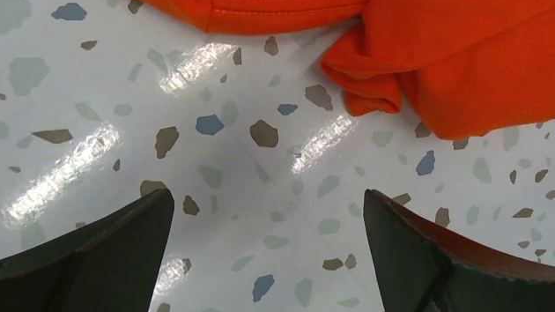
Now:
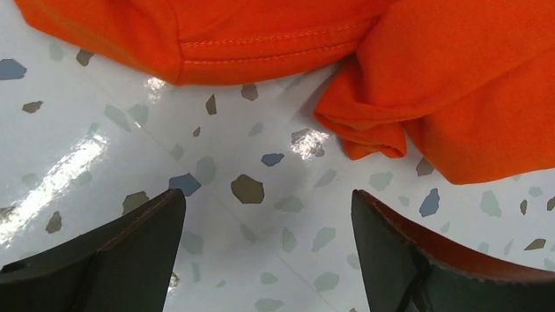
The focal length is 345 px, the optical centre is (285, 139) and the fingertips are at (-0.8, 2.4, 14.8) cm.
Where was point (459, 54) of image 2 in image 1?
[451, 16]
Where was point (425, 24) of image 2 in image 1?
out of view
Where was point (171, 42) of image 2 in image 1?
out of view
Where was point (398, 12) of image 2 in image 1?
out of view
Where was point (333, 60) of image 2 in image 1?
[341, 19]
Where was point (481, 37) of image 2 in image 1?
[471, 3]
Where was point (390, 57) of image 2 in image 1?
[391, 16]
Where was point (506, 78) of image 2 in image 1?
[492, 41]
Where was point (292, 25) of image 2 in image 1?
out of view
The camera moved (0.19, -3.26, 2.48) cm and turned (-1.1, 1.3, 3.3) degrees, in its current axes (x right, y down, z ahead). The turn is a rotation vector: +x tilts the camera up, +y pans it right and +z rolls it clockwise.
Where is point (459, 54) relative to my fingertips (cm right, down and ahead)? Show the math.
In image 1: (451, 16)
Lens distortion: small
With the camera's turn undone = (451, 16) rotated by (1.1, -1.3, -3.3) degrees = (435, 1)
Disparity in y = 1 - 54 = -53 px
Pixels from centre = 1 - 139 = -138 px
Depth = (focal length * move down - pixels from centre * move ahead) / disparity = (345 * (-3.26) - (-138) * 2.48) / (-53) = (-1124.7 - (-342.24)) / (-53) = -782.46 / (-53) = 14.8 cm
Right of the camera = (x - centre x) * depth / focal length = (459 - 285) * 14.8 / 345 = 7.5 cm
Down from the camera = (y - centre y) * depth / focal length = (54 - 139) * 14.8 / 345 = -3.6 cm
From the fingertips = (right, down, depth) - fingertips = (7.5, -3.6, 14.8) - (-0.8, 2.4, 14.8) = (8.3, -6.0, 0.0) cm
Is that point where the fingertips would close? no
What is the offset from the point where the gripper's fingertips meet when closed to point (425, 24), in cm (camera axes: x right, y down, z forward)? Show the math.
In image 1: out of view, so can't triangulate
Depth: about 14.0 cm
Right of the camera = (x - centre x) * depth / focal length = (425 - 285) * 14.0 / 345 = 5.7 cm
Down from the camera = (y - centre y) * depth / focal length = (24 - 139) * 14.0 / 345 = -4.7 cm
From the fingertips = (right, down, depth) - fingertips = (5.7, -4.7, 14.0) - (-0.8, 2.4, 14.8) = (6.5, -7.1, -0.8) cm
Is that point where the fingertips would close? no
